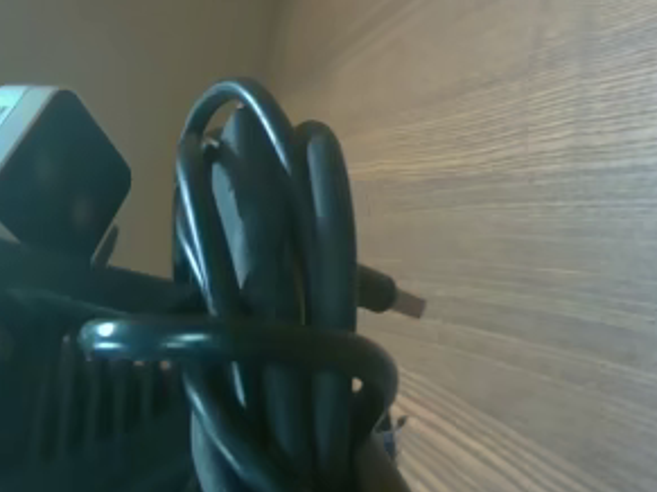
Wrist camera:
What depth does the camera see point (161, 107) at? (Unit: cm)
~90.7 centimetres
Checking: how far is point (637, 265) from my camera right now? (Unit: cm)
~28.7 centimetres
Estimate, in the real 3D scene, the distance from point (637, 265) to point (156, 25). (Unit: cm)
~75.8 centimetres
Estimate the true distance between point (229, 341) and point (161, 107). (Unit: cm)
~86.9 centimetres
Point (450, 95) from point (561, 337), distance? (Unit: cm)
~18.4 centimetres
